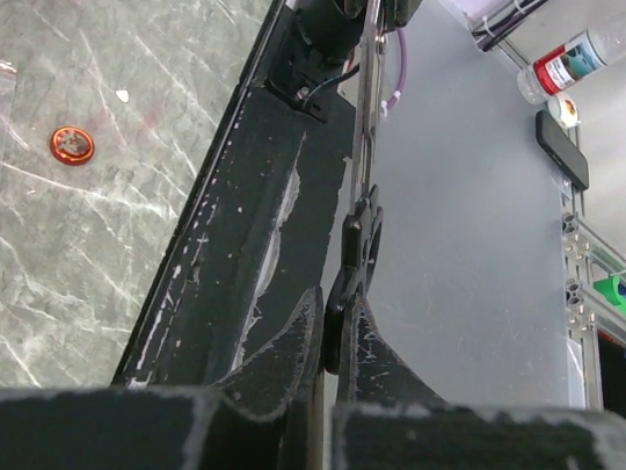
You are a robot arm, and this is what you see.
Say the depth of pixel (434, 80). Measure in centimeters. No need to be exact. 64
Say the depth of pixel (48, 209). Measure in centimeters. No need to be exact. 33
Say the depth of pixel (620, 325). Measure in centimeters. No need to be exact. 70
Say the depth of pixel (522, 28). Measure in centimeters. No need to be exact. 80
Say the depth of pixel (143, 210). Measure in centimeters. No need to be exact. 37
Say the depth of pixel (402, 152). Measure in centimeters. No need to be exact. 56
